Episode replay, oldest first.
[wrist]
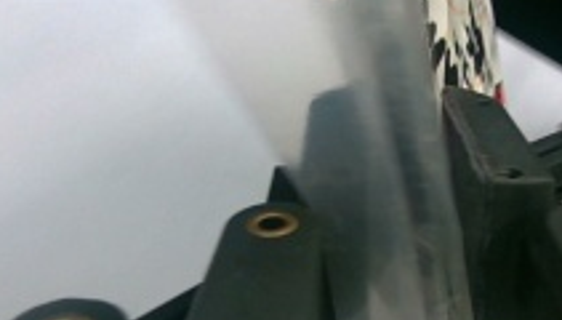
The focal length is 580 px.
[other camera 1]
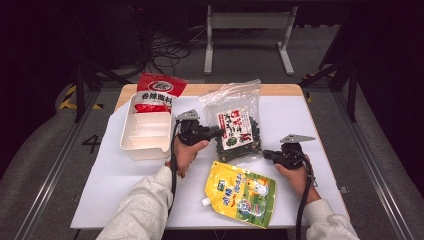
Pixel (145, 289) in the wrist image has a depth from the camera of 185 mm.
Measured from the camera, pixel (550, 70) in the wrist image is 411 mm away.
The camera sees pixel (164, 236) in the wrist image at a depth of 203 mm.
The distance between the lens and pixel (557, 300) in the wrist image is 68 mm.
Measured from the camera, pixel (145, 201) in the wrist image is 212 mm away.
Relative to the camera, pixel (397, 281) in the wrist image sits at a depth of 91 mm.
